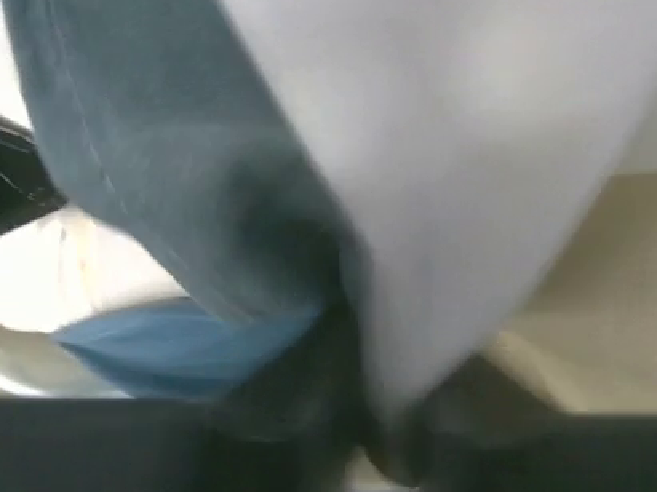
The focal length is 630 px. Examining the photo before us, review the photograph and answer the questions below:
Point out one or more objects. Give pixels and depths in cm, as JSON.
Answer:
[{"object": "pillowcase", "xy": [144, 123], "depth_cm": 18.3}]

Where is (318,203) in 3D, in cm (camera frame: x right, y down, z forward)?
(-0.2, -1.1, 16.2)

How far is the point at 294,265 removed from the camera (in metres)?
0.161

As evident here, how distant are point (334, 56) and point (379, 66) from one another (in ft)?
0.040

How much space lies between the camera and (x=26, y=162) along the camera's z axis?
7.36 inches

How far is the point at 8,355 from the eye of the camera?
28.0cm

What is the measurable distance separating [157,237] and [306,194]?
0.053 m

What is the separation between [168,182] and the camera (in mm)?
183

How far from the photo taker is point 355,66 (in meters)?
0.162

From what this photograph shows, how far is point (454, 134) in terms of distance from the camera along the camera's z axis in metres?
0.159

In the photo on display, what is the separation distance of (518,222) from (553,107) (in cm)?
3.2

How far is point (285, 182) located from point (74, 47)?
76 millimetres

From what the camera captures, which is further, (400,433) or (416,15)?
(416,15)

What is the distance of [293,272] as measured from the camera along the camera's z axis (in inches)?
6.36

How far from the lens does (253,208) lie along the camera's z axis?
0.562ft

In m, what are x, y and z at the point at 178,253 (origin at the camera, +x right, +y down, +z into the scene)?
(-0.044, 0.002, 0.188)

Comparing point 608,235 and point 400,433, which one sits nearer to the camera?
point 400,433
